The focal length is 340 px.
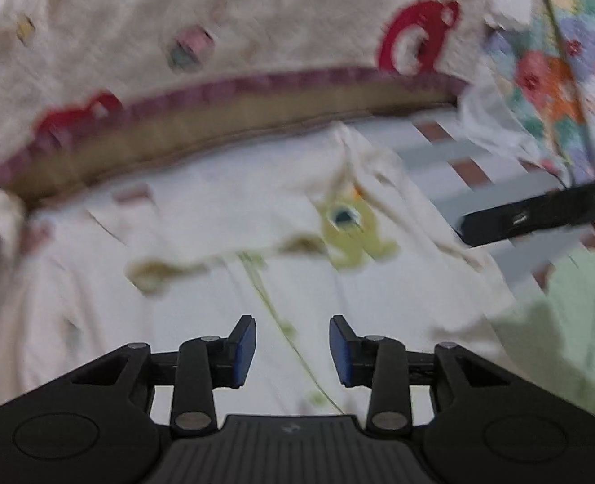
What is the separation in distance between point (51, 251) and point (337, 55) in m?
0.63

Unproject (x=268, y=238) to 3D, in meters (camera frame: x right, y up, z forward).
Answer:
(-0.043, 0.005, 0.490)

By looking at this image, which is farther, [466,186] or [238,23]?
[466,186]

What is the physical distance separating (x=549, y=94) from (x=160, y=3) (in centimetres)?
87.2

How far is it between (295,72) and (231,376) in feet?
1.88

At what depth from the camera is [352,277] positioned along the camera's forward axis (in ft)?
1.51

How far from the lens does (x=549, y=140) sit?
2.078ft

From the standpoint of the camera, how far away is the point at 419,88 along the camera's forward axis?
0.67 m

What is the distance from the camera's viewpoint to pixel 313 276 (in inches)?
17.98

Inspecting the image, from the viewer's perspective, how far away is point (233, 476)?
4.4 cm

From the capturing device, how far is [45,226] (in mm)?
501

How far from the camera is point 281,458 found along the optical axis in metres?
0.05

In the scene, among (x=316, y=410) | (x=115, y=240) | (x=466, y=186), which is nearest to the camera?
(x=316, y=410)

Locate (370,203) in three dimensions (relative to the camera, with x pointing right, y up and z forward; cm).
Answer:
(11.6, 6.1, 52.2)

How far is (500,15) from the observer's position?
1.624 feet

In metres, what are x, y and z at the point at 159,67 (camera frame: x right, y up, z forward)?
(-0.220, 0.281, 0.453)

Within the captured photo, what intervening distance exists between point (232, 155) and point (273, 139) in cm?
8.9

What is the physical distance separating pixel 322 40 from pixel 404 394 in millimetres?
594

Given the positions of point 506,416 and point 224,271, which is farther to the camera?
point 224,271

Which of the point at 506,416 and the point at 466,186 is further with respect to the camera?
the point at 466,186

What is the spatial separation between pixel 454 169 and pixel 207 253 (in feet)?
1.62

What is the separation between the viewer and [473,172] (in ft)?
2.02

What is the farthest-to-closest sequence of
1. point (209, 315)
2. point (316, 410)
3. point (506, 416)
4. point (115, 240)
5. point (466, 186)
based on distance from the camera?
1. point (466, 186)
2. point (115, 240)
3. point (209, 315)
4. point (316, 410)
5. point (506, 416)
